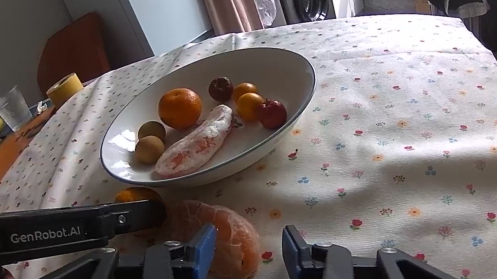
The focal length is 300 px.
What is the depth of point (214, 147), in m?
0.246
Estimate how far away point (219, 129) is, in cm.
25.2
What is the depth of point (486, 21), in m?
0.732
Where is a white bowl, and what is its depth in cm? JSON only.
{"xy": [283, 76], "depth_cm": 28.6}
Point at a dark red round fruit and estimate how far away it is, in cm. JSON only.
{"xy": [272, 112], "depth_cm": 25.0}
